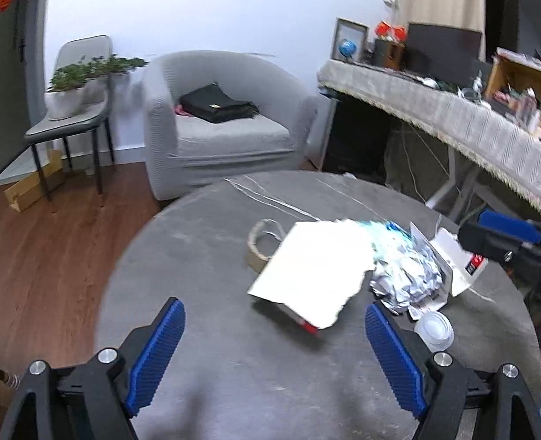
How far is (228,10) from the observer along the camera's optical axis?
1.145 metres

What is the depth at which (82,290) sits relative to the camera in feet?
2.414

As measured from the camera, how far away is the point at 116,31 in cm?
101.1

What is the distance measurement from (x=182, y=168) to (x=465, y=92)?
43.41 inches

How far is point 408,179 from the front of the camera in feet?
4.946

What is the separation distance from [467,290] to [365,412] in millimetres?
202

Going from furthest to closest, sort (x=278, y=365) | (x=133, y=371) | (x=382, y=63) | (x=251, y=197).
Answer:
(x=382, y=63) → (x=251, y=197) → (x=278, y=365) → (x=133, y=371)

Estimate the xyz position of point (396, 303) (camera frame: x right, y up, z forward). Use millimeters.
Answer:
(107, -71, 204)

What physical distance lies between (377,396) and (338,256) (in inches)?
4.28

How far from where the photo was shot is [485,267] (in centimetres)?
27.8

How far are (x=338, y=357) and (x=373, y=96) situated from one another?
128.6 cm

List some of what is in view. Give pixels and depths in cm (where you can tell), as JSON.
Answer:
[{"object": "white paper bag", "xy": [315, 273], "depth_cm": 16.9}, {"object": "long cloth-covered counter", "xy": [472, 124], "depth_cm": 67.6}, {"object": "round grey table", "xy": [232, 400], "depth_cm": 14.3}, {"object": "clear plastic cup", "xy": [435, 330]}]

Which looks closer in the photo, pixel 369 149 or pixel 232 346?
pixel 232 346

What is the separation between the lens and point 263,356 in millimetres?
173

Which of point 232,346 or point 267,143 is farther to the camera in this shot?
point 267,143

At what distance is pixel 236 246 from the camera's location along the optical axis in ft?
0.863

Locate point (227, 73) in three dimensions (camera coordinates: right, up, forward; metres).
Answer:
(-0.229, 0.780, 1.268)

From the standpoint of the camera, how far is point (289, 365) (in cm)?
16.9
